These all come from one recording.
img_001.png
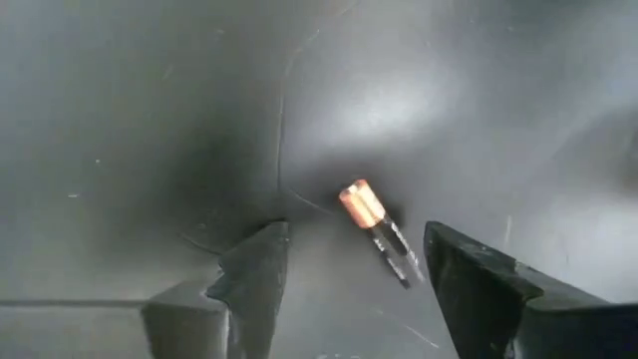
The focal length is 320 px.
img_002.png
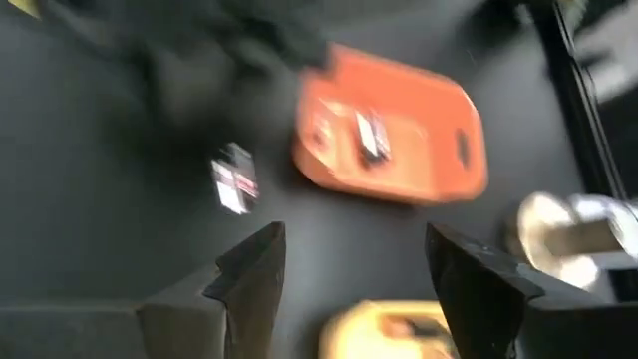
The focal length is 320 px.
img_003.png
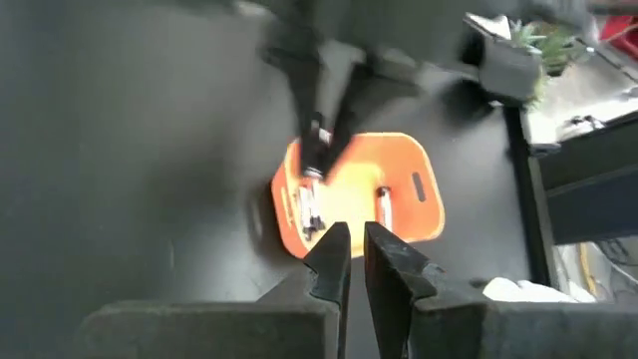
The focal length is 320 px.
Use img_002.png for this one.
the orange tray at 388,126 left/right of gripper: right
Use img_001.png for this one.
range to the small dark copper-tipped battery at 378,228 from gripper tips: 0.9 cm
